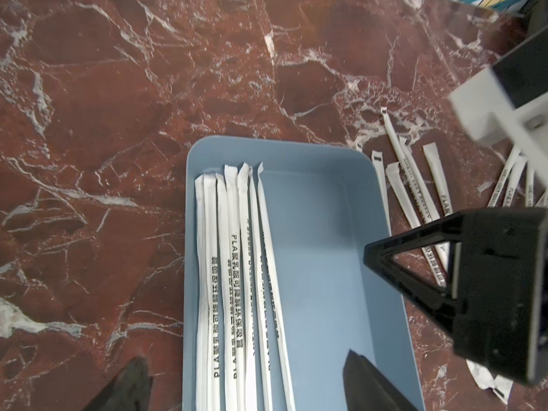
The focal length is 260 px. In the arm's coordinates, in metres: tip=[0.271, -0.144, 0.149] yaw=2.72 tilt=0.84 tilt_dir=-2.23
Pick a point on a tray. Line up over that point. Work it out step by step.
Tray: pixel (345, 311)
Where the gripper would land: (206, 340)
Offset right in the image ≈ 0.130 m
Offset up in the image ≈ 0.020 m
Image right, in the arm's axes = (cos(yaw), sin(yaw)) = (cos(2.72), sin(2.72)) = (-0.912, 0.409)
Image up, in the arm's axes = (-sin(yaw), cos(yaw)) = (-0.409, -0.912)
Move = offset right × image right + offset up × image up = 0.130 × (-0.912, 0.409) + 0.020 × (-0.409, -0.912) = (-0.127, 0.035) m
Target = tip + move = (0.271, -0.144) + (-0.127, 0.035) = (0.144, -0.109) m
Length of the move = √((-0.127)² + 0.035²) = 0.132 m
Already lined up (within 0.02 m)? 0.132 ≥ 0.02, so no
